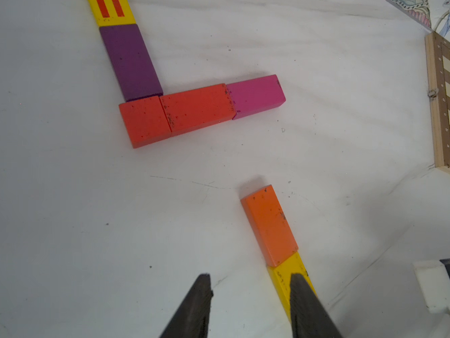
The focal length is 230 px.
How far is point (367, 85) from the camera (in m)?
0.315
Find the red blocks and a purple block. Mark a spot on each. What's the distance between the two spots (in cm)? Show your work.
Red blocks: at (196, 108), depth ≈ 19.1 cm
Purple block: at (131, 62), depth ≈ 17.8 cm
Offset across the image ≈ 5.8 cm
Depth offset = 19.1 - 17.8 = 1.3 cm
Straight-line distance = sqrt(offset across the image^2 + depth offset^2) = sqrt(5.8^2 + 1.3^2) = 5.9 cm
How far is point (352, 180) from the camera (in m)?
0.265
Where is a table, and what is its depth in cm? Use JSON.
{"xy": [35, 207], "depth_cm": 14.8}
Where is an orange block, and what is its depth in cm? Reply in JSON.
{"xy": [269, 225], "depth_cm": 19.5}
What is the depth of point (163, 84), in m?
0.199
